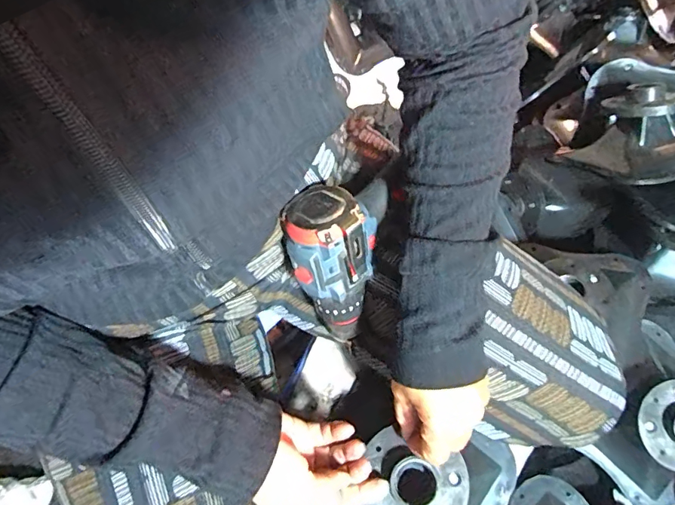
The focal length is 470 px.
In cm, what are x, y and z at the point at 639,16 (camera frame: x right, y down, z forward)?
(53.4, -41.8, 82.0)

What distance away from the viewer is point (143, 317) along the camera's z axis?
0.355 meters

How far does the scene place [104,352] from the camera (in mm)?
337

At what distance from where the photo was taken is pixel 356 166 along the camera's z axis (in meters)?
0.444

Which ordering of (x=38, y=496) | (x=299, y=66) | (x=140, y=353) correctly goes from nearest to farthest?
(x=299, y=66) < (x=140, y=353) < (x=38, y=496)

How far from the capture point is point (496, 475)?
466 millimetres

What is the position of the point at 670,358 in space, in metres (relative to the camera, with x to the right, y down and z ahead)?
(0.416, 0.132, 0.572)

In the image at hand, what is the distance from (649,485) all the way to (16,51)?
71.4cm

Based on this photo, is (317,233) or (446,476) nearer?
(317,233)

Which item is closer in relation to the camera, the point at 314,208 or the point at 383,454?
the point at 314,208

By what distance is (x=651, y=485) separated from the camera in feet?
1.814

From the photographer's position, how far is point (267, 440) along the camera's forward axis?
0.350 meters

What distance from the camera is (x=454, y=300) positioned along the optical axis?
1.119ft

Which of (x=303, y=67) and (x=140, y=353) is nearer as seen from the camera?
(x=303, y=67)

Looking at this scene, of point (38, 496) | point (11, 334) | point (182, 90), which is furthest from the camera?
point (38, 496)

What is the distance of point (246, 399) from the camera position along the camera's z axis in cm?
37.0

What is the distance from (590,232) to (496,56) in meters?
0.459

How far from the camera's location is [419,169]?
34.6cm

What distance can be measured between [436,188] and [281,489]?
0.249 m

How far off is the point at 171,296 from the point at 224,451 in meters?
0.117

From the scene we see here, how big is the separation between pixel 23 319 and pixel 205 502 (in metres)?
0.188

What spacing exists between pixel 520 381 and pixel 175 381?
0.279 m

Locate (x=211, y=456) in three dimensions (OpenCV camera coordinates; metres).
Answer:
(-0.089, 0.144, 0.332)
